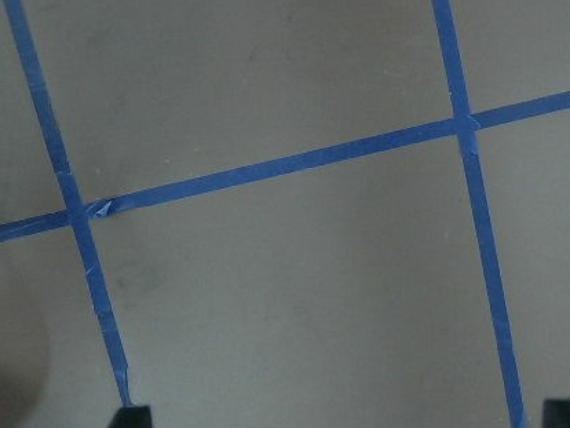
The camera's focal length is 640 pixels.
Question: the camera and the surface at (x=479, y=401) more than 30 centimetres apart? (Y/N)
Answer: Y.

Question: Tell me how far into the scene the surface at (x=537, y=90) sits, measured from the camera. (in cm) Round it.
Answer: Close to 37 centimetres.

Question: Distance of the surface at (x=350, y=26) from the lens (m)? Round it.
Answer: It's roughly 0.36 metres from the lens.

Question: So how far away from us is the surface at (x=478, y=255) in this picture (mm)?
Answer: Roughly 385 millimetres.

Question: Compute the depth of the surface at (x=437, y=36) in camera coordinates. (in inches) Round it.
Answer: Depth: 14 inches.

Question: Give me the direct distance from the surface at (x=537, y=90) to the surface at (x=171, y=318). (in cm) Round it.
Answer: It's about 26 centimetres.

